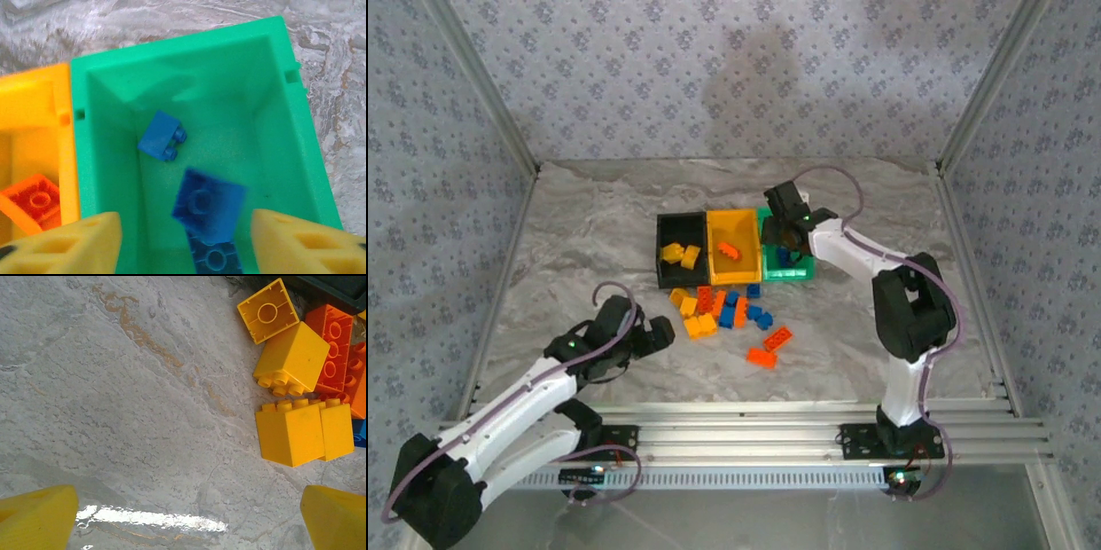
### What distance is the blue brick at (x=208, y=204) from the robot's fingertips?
~66mm.

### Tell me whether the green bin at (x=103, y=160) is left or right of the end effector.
Left.

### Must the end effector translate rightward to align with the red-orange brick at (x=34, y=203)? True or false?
False.

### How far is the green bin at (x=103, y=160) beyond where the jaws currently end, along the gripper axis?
~37mm.

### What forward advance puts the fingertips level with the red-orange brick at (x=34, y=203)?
~61mm.

